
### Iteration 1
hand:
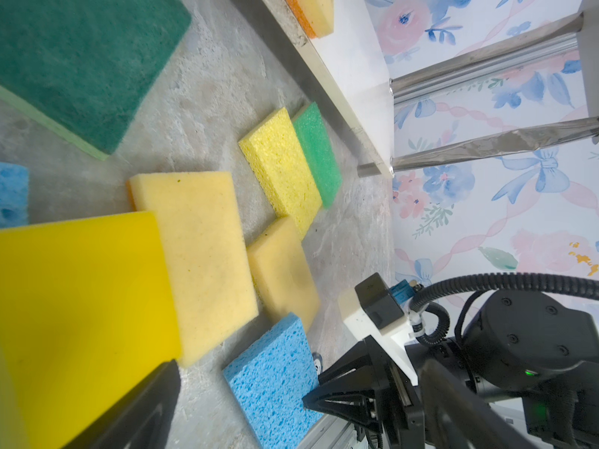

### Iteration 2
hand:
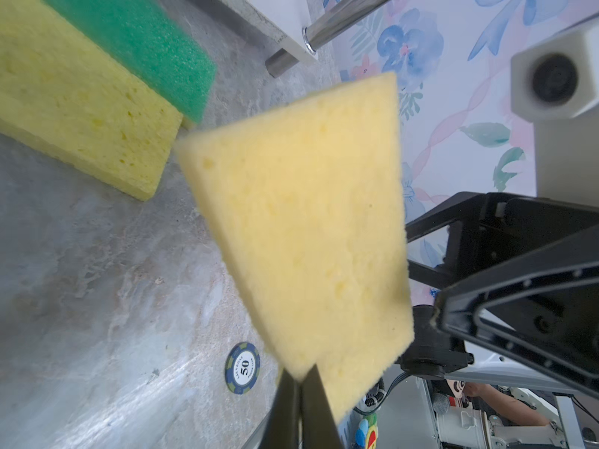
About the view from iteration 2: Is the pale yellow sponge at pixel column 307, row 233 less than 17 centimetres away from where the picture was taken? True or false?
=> True

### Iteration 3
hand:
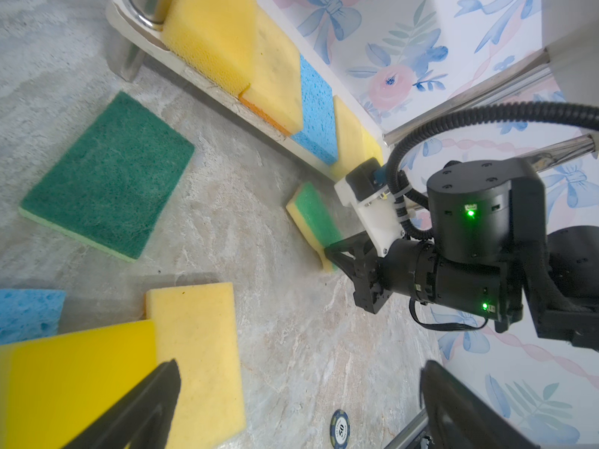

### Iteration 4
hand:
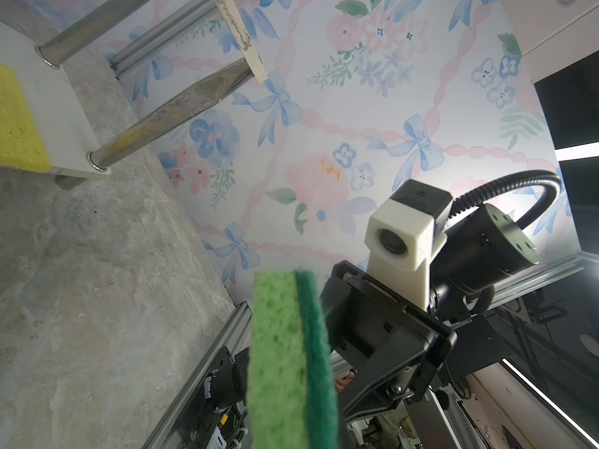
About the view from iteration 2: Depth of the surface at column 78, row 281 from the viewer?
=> 15.0 centimetres

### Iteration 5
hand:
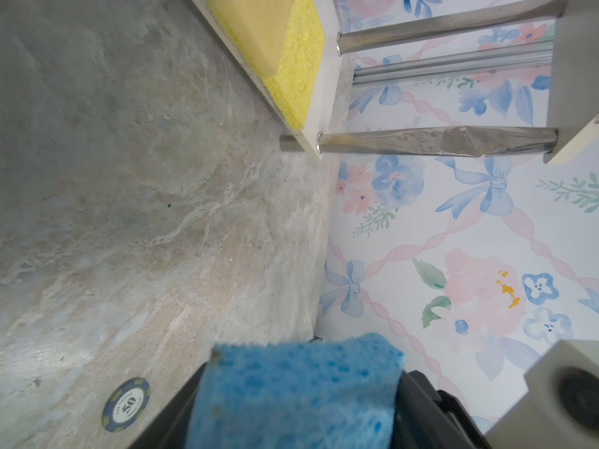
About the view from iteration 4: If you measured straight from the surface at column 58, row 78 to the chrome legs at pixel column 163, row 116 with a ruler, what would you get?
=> 18.5 centimetres
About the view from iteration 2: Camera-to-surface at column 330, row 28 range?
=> 30.7 centimetres
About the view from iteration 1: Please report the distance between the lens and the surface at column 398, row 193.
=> 83.5 centimetres
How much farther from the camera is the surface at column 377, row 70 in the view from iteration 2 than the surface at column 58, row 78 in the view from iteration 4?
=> 24.9 centimetres
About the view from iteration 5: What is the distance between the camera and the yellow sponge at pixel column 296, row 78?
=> 27.0 centimetres
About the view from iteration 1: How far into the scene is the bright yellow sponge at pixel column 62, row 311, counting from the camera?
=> 9.7 centimetres
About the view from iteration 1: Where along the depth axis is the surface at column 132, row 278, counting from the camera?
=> 12.5 centimetres
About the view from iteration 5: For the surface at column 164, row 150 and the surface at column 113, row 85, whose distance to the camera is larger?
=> The surface at column 164, row 150
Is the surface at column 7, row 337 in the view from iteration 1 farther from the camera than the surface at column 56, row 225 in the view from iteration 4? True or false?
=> False
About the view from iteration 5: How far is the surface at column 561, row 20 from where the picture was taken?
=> 30.0 centimetres
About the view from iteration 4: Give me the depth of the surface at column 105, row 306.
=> 36.5 centimetres
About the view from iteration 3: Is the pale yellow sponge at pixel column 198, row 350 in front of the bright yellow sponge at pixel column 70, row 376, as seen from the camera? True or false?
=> False
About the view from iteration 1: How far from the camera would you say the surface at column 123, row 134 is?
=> 13.9 centimetres
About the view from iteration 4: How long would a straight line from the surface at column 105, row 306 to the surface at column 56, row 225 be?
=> 12.6 centimetres
